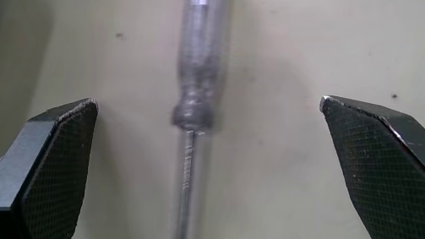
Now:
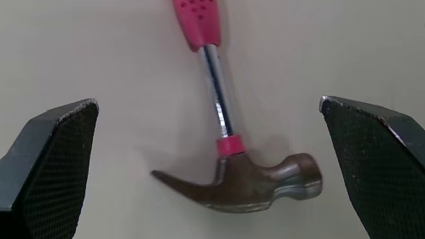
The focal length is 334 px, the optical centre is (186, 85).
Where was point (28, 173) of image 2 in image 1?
on the gripper
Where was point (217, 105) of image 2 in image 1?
out of view
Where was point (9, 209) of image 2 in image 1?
on the gripper
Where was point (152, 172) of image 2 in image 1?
out of view
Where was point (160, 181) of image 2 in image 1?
out of view
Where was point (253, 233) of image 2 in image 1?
out of view
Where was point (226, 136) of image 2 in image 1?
out of view
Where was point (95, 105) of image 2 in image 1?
on the gripper
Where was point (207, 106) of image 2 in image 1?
out of view
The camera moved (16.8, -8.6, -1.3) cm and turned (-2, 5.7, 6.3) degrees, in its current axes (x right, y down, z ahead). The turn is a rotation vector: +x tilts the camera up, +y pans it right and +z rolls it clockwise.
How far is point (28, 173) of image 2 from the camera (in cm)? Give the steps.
Match in image 1: it moves with the camera, so can't triangulate
Depth by eye ≈ 6.0 cm
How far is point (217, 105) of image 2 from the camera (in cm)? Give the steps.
Match in image 1: out of view, so can't triangulate
Depth by eye ≈ 16.6 cm
